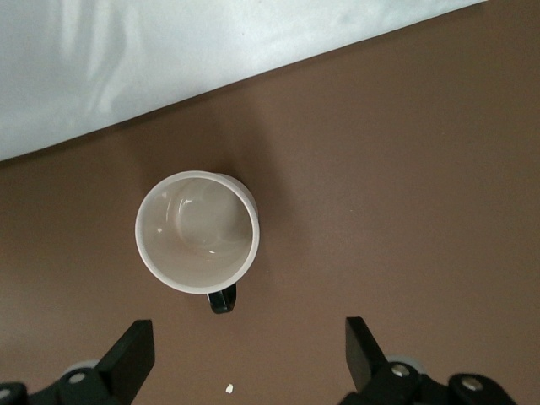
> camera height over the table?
The camera is at 12.9 inches.
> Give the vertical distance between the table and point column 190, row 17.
Its height is 0.0 inches.
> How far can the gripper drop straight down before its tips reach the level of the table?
The drop is 6.8 inches.
